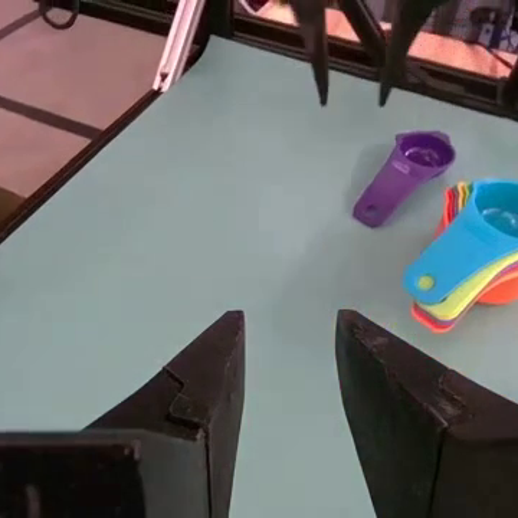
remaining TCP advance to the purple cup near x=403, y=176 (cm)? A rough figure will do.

Something like 31 centimetres.

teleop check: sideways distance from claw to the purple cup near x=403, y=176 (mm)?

Maybe 116 millimetres right.

